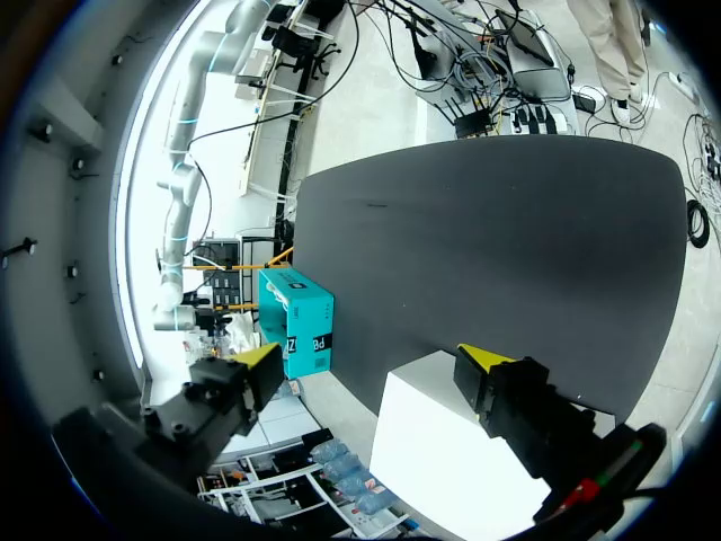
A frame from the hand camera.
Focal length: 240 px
What's the depth to the point at (524, 321) in inches? Round it.
12
distance camera the point at (294, 387)
(in inches) Round it.
121
The point at (498, 232) is how far from the camera in inches? Round it.
13
What is the distance between the point at (294, 387) and the point at (524, 321), measured point to point in inches? Round it.
140
Given 8.3 inches, is the point at (475, 153) nearer the camera than that? (yes/no)
no
distance camera the point at (457, 222)
(in inches) Round it.
16
The point at (352, 89) and the point at (221, 109): how much farther off is the second one in inches? Round it.
17
